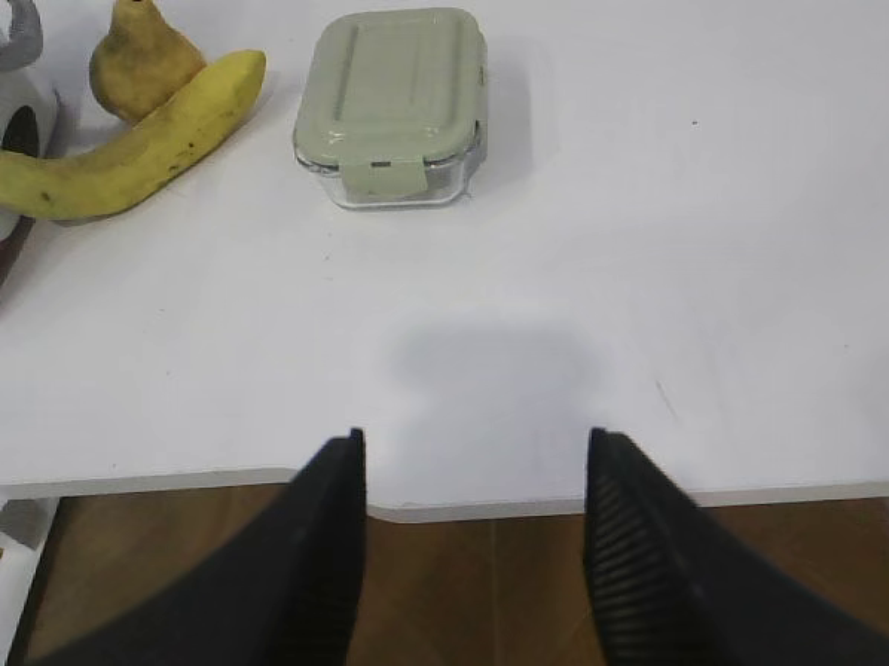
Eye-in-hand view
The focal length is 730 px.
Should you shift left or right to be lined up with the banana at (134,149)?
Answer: Left
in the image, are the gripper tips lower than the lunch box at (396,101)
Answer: Yes
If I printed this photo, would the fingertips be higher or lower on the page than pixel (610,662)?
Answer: Higher
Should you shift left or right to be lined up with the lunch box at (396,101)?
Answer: Left
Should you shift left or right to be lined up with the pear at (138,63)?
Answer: Left
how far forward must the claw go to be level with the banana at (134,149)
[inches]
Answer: 13.7 inches
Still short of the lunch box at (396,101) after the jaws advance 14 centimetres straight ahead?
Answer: Yes
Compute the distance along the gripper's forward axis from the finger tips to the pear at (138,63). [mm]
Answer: 395 millimetres
